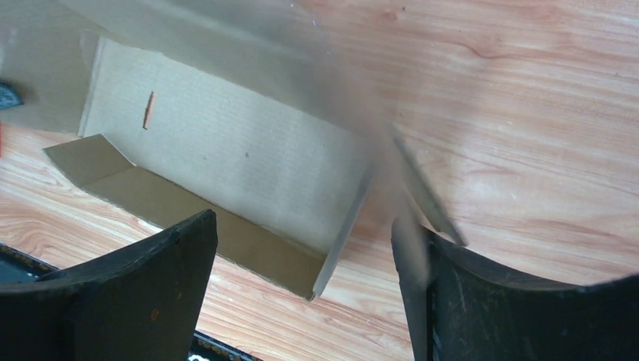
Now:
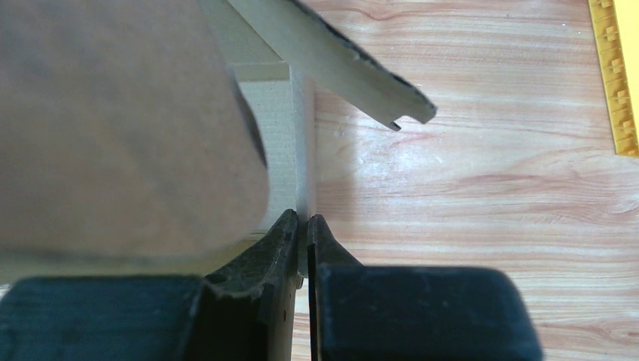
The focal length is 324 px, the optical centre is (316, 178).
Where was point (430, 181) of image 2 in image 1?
[499, 214]
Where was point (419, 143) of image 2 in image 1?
[496, 176]
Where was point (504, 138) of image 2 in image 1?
[586, 190]
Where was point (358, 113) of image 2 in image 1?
[444, 137]
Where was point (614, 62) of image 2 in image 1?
out of view
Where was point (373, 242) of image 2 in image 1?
hidden
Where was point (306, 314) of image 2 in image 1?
moved
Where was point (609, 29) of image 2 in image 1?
out of view
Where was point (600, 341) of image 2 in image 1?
out of view
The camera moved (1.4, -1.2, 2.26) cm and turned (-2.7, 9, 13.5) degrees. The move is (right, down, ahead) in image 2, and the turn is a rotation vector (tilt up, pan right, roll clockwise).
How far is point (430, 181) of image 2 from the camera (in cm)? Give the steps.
In image 1: (499, 214)
Lens distortion: small
With the camera's turn undone = (499, 214) rotated by (2.7, -9, -13.5) degrees = (438, 162)
Shift in y = 162 − 181 = -19 px
Pixels from centre = 162 − 178 = -16 px
Depth = (focal length × move down − pixels from centre × move ahead) ÷ shift = (324 × (-1.2) − (-16) × 2.26) ÷ (-19) = (-388.8 − (-36.16)) ÷ (-19) = -352.64 ÷ (-19) = 18.6 cm
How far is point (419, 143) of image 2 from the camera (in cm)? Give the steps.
In image 1: (496, 176)
Lens distortion: small
With the camera's turn undone = (496, 176) rotated by (2.7, -9, -13.5) degrees = (429, 128)
Shift in y = 128 − 143 = -15 px
Pixels from centre = 128 − 178 = -50 px
Depth = (focal length × move down − pixels from centre × move ahead) ÷ shift = (324 × (-1.2) − (-50) × 2.26) ÷ (-15) = (-388.8 − (-113)) ÷ (-15) = -275.8 ÷ (-15) = 18.4 cm
